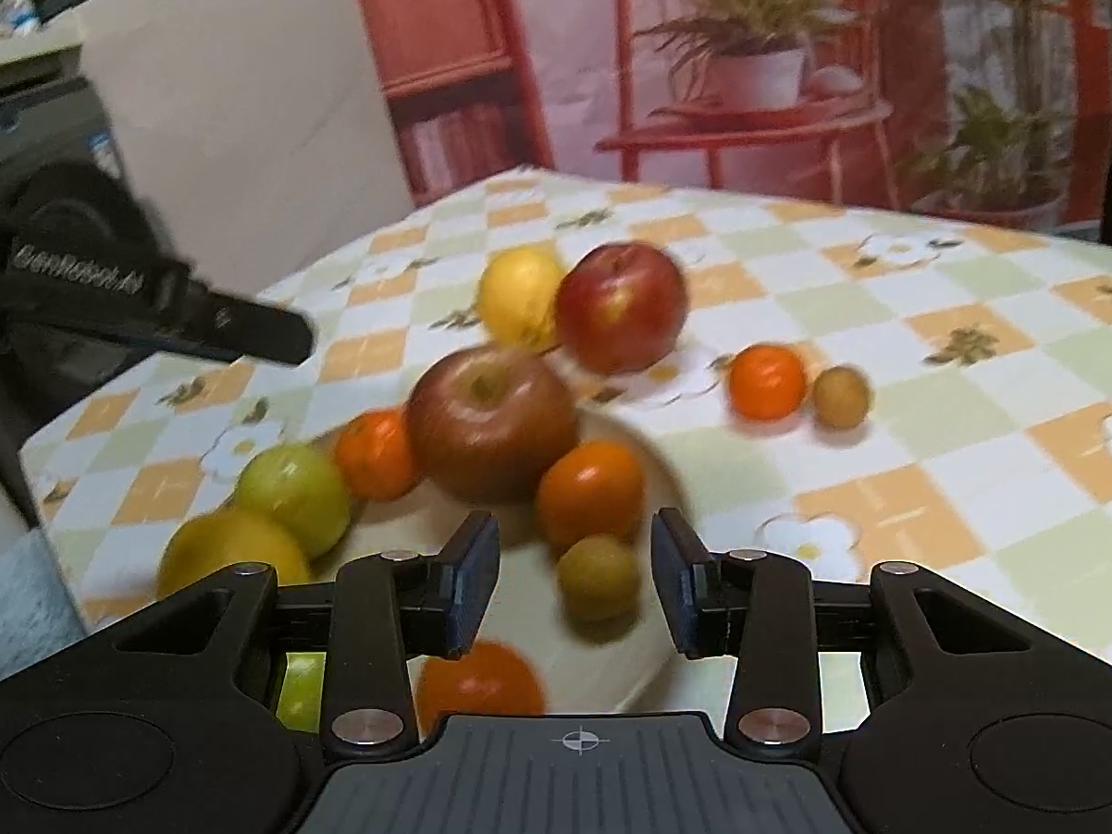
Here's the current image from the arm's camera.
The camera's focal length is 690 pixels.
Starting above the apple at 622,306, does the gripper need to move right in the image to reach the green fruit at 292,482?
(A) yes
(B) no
(B)

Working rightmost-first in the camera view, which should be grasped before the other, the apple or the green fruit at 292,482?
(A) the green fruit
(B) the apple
(B)

